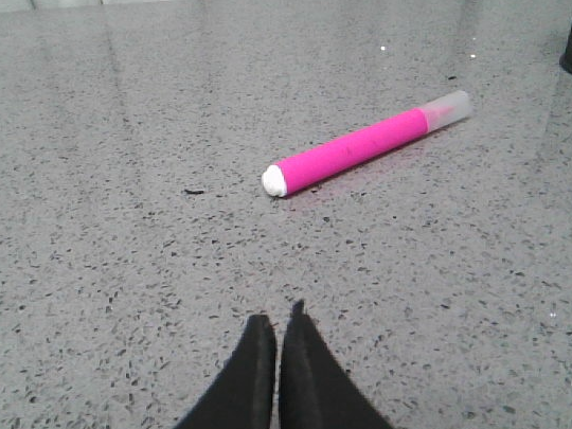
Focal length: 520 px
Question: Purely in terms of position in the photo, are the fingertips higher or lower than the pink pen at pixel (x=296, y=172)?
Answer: lower

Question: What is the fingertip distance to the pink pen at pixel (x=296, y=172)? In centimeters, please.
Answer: 12.7

